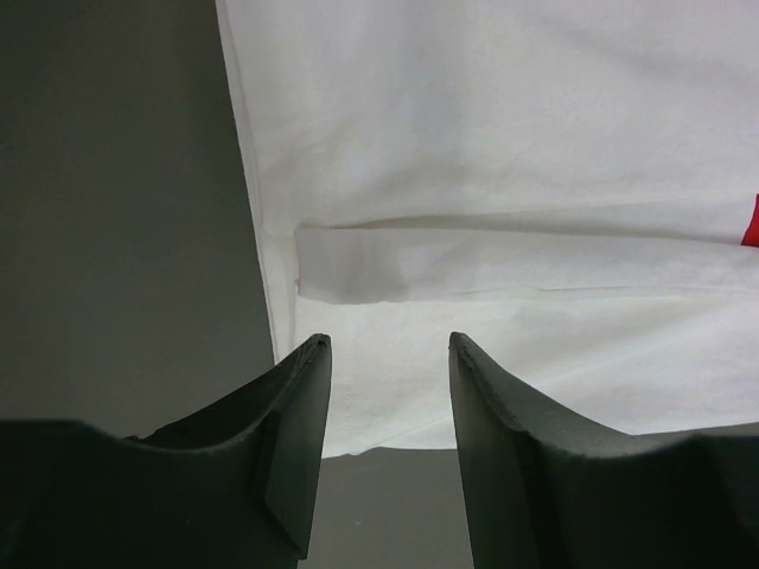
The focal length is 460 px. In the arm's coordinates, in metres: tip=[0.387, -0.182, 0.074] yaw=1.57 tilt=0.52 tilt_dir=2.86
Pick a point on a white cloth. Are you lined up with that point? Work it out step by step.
White cloth: pixel (523, 174)
Going straight down, the gripper lands at: (376, 305)
Gap right in the picture ≈ 0.063 m
Gap up in the picture ≈ 0.045 m
Picture right, in the arm's axes = (cos(yaw), sin(yaw)) = (cos(1.57), sin(1.57)) = (0.001, 1.000)
Picture up, in the arm's axes = (-sin(yaw), cos(yaw)) = (-1.000, 0.001)
Move = gap right · picture right + gap up · picture up = 0.063 · (0.001, 1.000) + 0.045 · (-1.000, 0.001) = (-0.045, 0.063) m
New position = tip + move = (0.387, -0.182) + (-0.045, 0.063) = (0.342, -0.119) m
Distance to move = √((-0.045)² + 0.063²) = 0.077 m
Lined up (within 0.02 m)? 0.077 ≥ 0.02, so no
